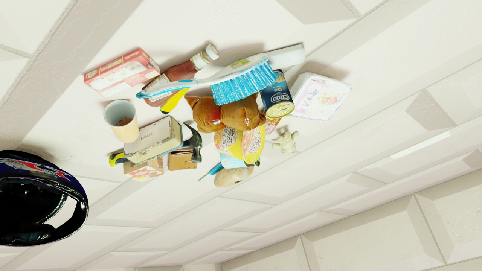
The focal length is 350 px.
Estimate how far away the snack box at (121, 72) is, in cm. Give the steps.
Edge pixels: (91, 88), (152, 59)
Physical span across the view ~ 15.2 cm
Apparent span = sqrt((152 - 91)**2 + (88 - 59)**2) = 68 px
Depth = focal length * physical span / apparent span = 350 * 15.2 / 68 = 78.2 cm
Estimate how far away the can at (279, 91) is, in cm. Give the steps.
Edge pixels: (274, 70), (289, 114)
Physical span across the view ~ 11.8 cm
Apparent span = sqrt((289 - 274)**2 + (114 - 70)**2) = 46 px
Depth = focal length * physical span / apparent span = 350 * 11.8 / 46 = 89.8 cm
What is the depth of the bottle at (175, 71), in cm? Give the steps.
Edge pixels: (145, 101), (215, 46)
Physical span across the view ~ 20.5 cm
Apparent span = sqrt((215 - 145)**2 + (101 - 46)**2) = 89 px
Depth = focal length * physical span / apparent span = 350 * 20.5 / 89 = 80.6 cm
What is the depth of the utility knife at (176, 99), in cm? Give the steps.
Edge pixels: (162, 113), (188, 87)
Physical span across the view ~ 9.3 cm
Apparent span = sqrt((188 - 162)**2 + (113 - 87)**2) = 37 px
Depth = focal length * physical span / apparent span = 350 * 9.3 / 37 = 88.0 cm
